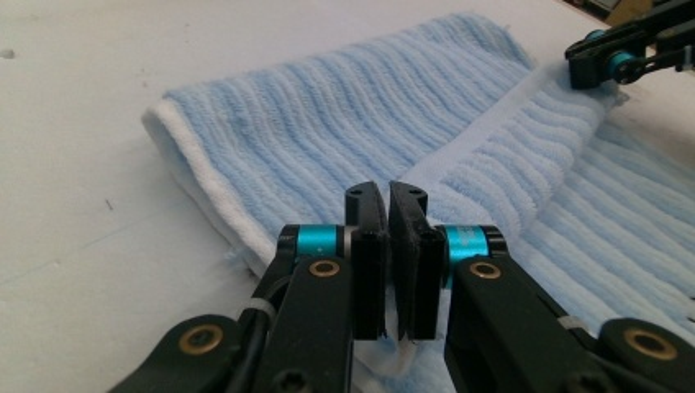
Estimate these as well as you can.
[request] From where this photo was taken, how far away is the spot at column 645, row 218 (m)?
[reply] About 0.193 meters.
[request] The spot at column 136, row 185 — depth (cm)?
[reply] It's 13.2 centimeters away.
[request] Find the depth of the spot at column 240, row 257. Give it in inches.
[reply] Around 4.5 inches.
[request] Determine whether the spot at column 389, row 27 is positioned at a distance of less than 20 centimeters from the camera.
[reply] no
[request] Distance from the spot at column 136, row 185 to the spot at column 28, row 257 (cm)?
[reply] Estimated: 3.8 centimeters.
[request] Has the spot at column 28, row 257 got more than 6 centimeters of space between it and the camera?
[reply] yes
